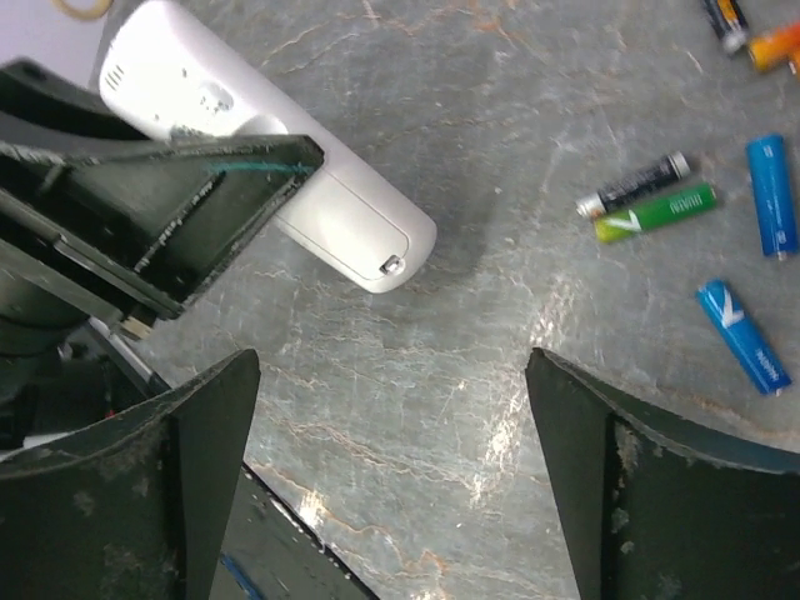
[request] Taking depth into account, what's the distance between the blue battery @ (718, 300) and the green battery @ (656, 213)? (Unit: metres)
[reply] 0.039 m.
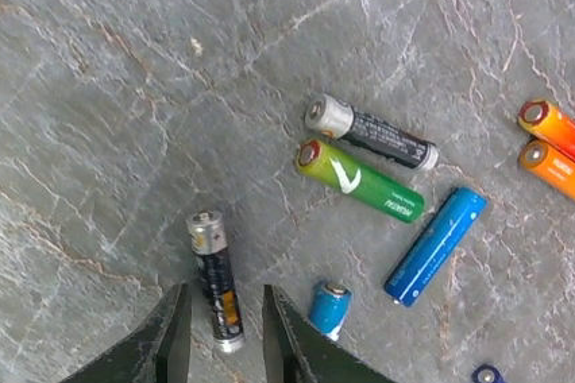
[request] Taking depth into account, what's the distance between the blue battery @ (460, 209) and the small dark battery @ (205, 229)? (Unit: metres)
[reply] 0.084 m.
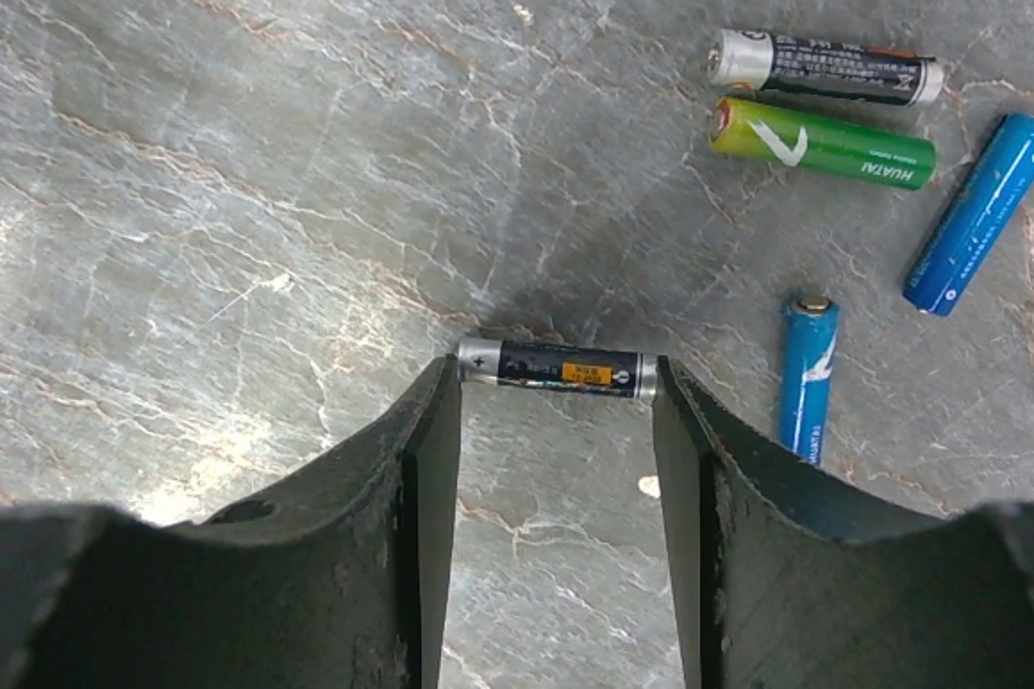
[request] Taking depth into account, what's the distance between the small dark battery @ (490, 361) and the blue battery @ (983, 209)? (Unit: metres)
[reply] 0.104 m.
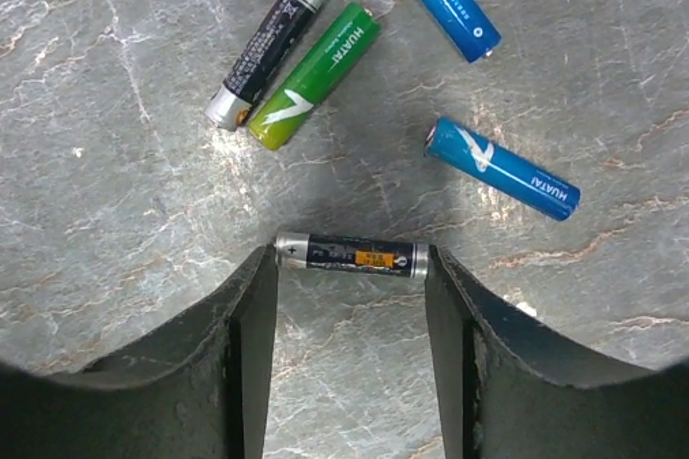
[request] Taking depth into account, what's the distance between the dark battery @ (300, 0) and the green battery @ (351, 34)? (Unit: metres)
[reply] 0.015 m.
